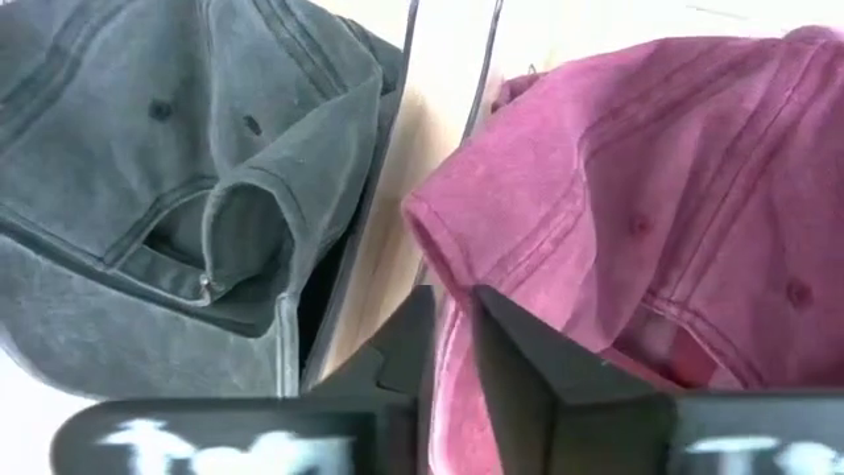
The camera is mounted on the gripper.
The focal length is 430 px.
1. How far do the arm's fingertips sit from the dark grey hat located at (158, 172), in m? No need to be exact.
0.16m.
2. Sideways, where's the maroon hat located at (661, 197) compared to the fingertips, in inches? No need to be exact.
Right 3in.
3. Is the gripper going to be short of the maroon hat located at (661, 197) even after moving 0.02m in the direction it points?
Yes.
